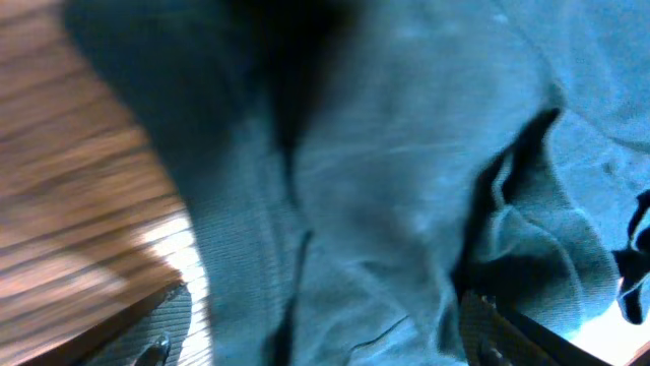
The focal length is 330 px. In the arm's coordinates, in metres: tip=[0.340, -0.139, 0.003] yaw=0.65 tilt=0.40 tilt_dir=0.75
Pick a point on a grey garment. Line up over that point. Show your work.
Grey garment: pixel (416, 128)
Spot straight below the gripper: (306, 271)
Offset right in the picture ≈ 0.035 m
Offset up in the picture ≈ 0.045 m
Picture right, in the arm's axes = (cos(yaw), sin(yaw)) = (cos(0.65), sin(0.65)) = (0.796, 0.605)
Picture up, in the arm's axes = (-sin(yaw), cos(yaw)) = (-0.605, 0.796)
Move = offset right * picture right + offset up * picture up = 0.035 * (0.796, 0.605) + 0.045 * (-0.605, 0.796) = (0.001, 0.057) m
New position = tip + move = (0.340, -0.139) + (0.001, 0.057) = (0.341, -0.082) m
Length of the move = sqrt(0.001^2 + 0.057^2) = 0.057 m
Lined up before the move (within 0.02 m)? 0.057 >= 0.02, so no
